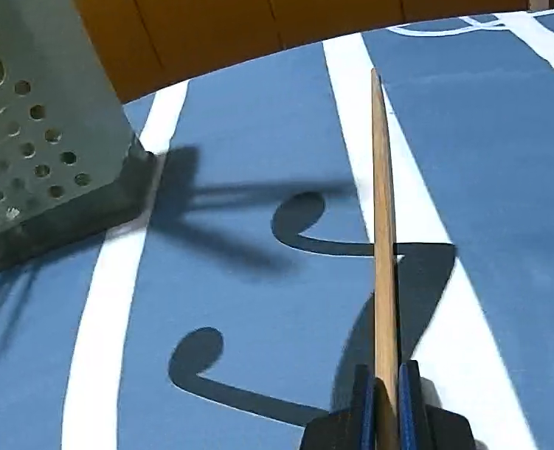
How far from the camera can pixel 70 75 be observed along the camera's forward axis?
188 mm

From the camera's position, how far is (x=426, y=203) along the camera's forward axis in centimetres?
17.3

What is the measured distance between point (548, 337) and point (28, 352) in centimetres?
21.7

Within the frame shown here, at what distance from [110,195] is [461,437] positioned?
0.198 m

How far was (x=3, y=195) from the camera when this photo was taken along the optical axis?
21.7cm

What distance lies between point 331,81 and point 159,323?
0.176 metres

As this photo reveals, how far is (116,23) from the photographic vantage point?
124.6 centimetres

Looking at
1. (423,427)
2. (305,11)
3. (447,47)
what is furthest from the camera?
(305,11)

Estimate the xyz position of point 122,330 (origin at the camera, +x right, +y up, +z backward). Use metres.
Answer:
(-0.065, -0.041, -0.177)

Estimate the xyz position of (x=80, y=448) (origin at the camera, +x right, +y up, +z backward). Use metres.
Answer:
(-0.077, -0.078, -0.143)

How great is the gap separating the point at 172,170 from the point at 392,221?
0.135m

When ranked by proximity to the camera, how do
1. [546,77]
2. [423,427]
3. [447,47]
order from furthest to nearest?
[447,47] > [546,77] > [423,427]

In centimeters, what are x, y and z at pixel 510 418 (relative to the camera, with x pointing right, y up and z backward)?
(6.2, -5.3, -10.4)

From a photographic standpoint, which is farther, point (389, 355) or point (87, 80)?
point (87, 80)

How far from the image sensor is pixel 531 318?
4.82 inches

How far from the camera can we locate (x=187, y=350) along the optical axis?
6.25 inches

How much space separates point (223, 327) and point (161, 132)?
17.3 cm

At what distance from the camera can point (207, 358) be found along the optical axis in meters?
0.154

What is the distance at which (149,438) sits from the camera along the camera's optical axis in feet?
0.452

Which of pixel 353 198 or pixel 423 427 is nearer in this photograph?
pixel 423 427

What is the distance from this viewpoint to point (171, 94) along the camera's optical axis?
333mm

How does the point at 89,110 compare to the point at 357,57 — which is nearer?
the point at 89,110

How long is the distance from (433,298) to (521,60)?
184mm
